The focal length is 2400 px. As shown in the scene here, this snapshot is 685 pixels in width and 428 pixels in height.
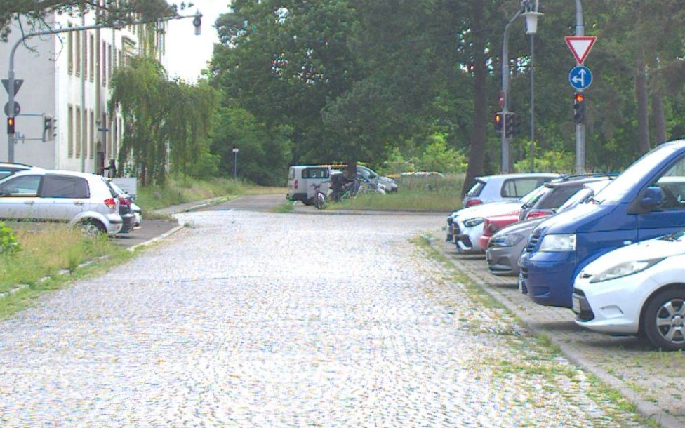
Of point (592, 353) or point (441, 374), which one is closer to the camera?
point (441, 374)

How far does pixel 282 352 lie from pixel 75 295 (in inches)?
392

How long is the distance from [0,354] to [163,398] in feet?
16.0

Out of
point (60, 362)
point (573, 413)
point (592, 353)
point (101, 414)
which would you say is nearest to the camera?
point (101, 414)

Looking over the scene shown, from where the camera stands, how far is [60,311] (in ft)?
87.5

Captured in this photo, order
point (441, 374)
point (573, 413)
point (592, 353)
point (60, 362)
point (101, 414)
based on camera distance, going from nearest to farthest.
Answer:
point (101, 414)
point (573, 413)
point (441, 374)
point (60, 362)
point (592, 353)

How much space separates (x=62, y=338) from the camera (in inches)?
869

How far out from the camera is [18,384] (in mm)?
17192

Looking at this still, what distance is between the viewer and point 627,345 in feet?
73.2

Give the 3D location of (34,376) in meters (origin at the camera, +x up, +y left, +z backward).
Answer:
(-1.20, 2.29, -17.90)

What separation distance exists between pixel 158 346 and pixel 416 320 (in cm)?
481

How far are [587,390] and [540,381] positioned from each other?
2.28ft

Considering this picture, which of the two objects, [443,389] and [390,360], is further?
[390,360]

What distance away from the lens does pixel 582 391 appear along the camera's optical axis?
17957mm

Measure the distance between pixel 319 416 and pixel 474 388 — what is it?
2.76m

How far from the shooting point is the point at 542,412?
15725 millimetres

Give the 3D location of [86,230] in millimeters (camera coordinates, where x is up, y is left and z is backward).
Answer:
(-297, 4683, -44086)

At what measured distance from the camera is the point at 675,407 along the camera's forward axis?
1650 centimetres

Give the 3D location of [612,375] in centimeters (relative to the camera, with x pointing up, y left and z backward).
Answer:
(-127, -214, -1903)

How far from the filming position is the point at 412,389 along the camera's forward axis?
16.8 metres

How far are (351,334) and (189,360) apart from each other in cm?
369

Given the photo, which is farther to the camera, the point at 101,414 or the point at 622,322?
the point at 622,322

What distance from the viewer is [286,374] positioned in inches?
701
